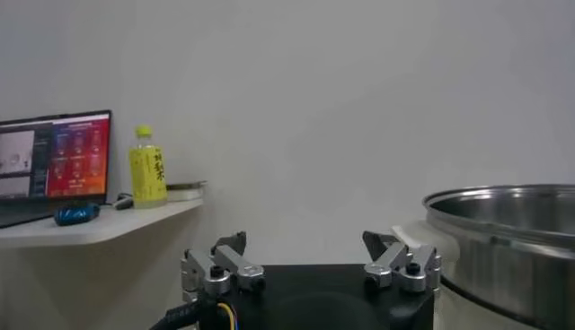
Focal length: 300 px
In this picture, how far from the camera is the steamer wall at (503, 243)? Approximately 0.225 m.
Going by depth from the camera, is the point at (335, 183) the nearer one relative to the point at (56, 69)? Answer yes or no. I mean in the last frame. yes
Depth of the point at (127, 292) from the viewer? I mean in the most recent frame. Looks like 0.805 m.
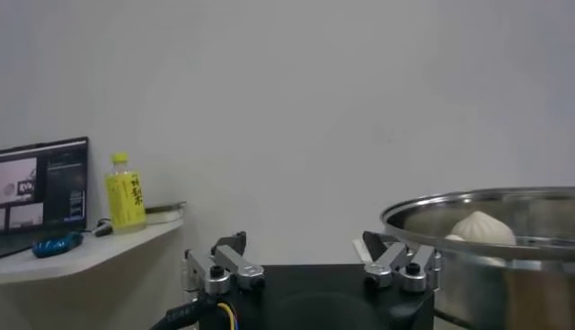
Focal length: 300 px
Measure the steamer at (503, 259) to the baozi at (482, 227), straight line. Best guess: 0.198 m.
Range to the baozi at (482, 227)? Approximately 0.385 m.
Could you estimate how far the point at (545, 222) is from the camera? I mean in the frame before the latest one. Looks like 0.397 m.
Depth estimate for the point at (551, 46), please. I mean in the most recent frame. It's roughly 0.645 m from the lens.
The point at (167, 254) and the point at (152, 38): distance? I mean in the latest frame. Roughly 0.565 m.
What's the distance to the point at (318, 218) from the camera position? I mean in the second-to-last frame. The camera is 0.718 m from the point at (318, 218).
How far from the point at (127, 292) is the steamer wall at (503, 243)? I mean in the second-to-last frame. About 0.884 m apart.
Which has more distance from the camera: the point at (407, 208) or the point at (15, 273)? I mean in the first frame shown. The point at (15, 273), I'd say.
